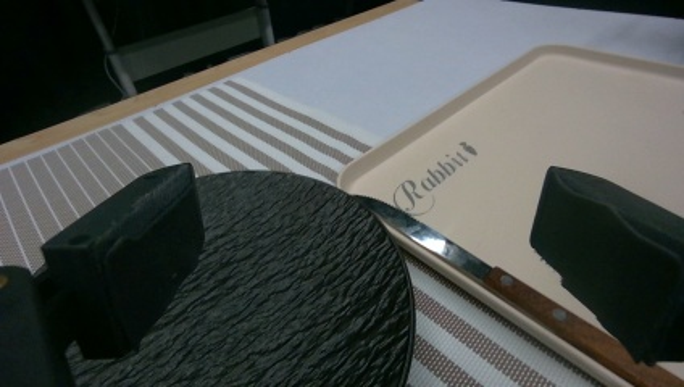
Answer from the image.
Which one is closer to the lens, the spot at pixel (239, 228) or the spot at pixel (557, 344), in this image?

the spot at pixel (557, 344)

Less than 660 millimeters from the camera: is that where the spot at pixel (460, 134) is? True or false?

true

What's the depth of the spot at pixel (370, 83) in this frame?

approximately 413 millimeters

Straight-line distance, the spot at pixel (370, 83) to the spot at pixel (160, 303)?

approximately 383 millimeters

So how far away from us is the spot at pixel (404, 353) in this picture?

approximately 154 millimeters

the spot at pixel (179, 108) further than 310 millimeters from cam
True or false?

true

